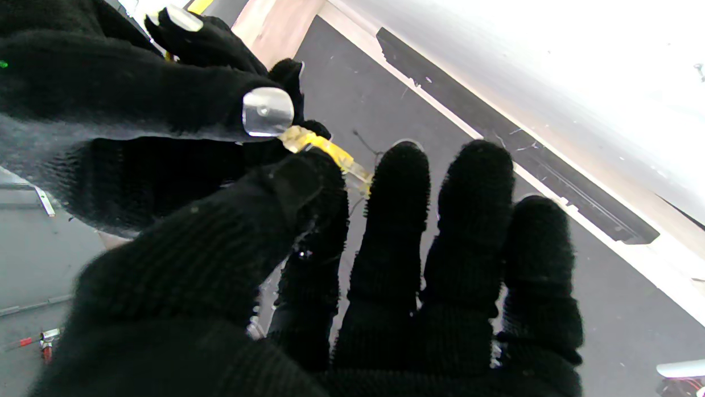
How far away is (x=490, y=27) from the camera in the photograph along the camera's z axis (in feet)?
1.029

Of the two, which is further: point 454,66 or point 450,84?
point 450,84

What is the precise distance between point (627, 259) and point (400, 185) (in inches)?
22.25

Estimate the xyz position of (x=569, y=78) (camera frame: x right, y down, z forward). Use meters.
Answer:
(0.209, -0.115, 0.299)

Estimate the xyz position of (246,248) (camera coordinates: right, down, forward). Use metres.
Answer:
(-0.021, 0.010, 0.061)

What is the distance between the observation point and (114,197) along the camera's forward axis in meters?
0.115

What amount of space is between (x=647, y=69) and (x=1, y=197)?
10.930 ft

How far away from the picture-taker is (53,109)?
0.078 m

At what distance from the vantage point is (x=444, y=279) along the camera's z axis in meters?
0.094

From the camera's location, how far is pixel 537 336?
95 millimetres

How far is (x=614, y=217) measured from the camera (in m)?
0.483

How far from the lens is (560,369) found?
0.295ft

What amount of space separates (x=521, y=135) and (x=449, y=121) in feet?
0.417

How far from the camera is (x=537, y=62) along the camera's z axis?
31.3 cm

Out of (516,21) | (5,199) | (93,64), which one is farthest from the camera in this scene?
(5,199)

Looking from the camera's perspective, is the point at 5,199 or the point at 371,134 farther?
the point at 5,199

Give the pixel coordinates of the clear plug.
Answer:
(334, 150)

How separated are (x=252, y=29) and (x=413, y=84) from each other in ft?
1.545
